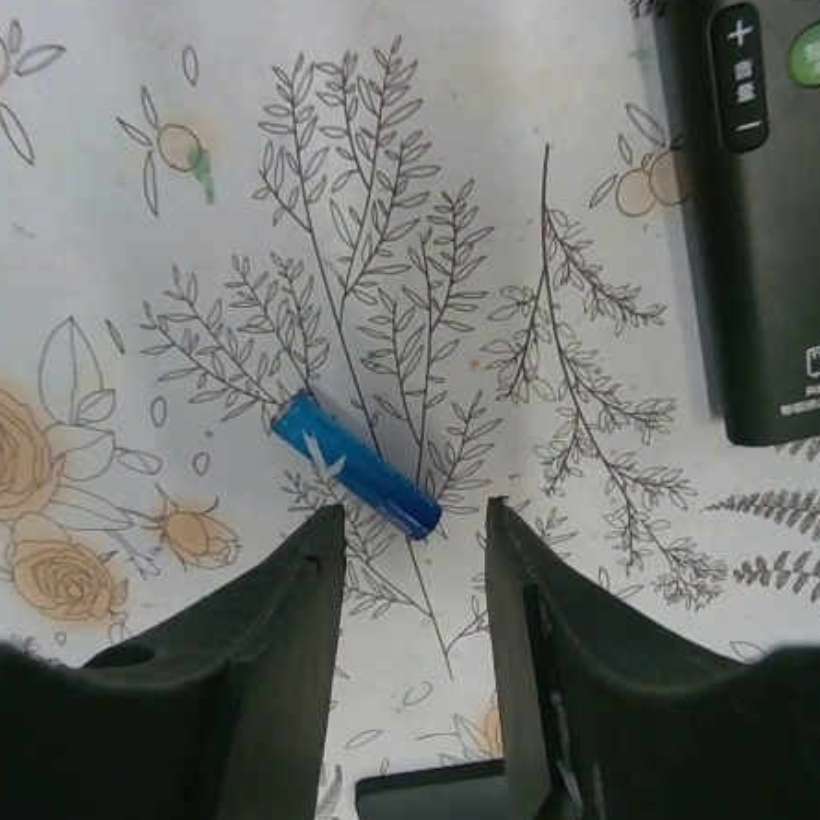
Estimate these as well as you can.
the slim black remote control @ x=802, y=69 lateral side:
right
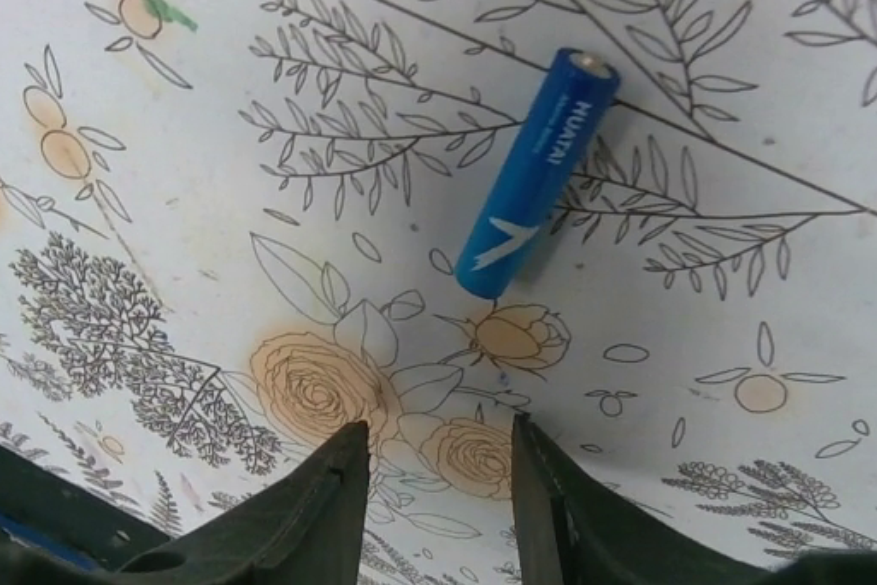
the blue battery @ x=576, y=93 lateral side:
right
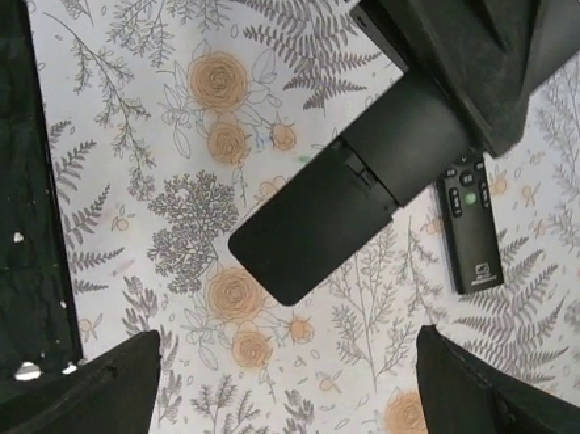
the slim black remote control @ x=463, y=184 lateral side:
right
